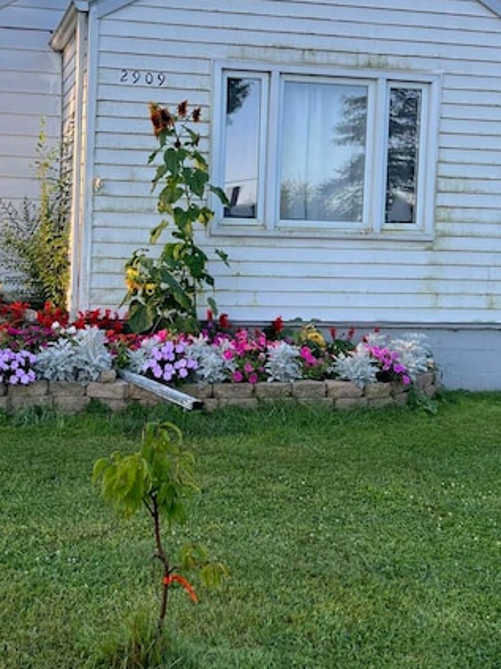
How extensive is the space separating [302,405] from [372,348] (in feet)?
2.60

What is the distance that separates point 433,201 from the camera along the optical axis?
669 centimetres

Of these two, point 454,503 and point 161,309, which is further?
point 161,309

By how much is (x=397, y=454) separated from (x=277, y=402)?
3.18 ft

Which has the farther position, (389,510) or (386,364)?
(386,364)

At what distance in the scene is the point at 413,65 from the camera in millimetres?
6558

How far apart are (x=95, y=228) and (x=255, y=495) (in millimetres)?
2742

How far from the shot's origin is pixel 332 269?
6.58 m

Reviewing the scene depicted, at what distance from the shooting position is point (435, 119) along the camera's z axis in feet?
21.7

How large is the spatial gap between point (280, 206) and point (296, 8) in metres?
1.47

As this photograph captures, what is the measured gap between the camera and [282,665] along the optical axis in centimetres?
258

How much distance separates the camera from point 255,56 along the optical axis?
6.29 m

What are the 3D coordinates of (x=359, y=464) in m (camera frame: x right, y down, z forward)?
(0.59, 0.71, 4.81)

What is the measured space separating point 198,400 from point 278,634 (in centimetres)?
246

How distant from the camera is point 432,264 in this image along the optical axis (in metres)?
6.79

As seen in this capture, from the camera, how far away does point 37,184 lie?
7.55m

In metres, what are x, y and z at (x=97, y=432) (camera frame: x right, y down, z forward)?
(-0.92, 0.58, 5.05)

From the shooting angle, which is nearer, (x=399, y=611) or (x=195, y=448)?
(x=399, y=611)

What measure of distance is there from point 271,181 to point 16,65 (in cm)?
281

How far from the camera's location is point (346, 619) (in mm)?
2910

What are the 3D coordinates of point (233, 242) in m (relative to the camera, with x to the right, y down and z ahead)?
(-0.13, -0.69, 6.34)

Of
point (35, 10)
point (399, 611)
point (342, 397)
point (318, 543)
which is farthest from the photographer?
point (35, 10)

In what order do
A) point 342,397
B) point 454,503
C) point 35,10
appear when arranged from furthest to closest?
1. point 35,10
2. point 342,397
3. point 454,503
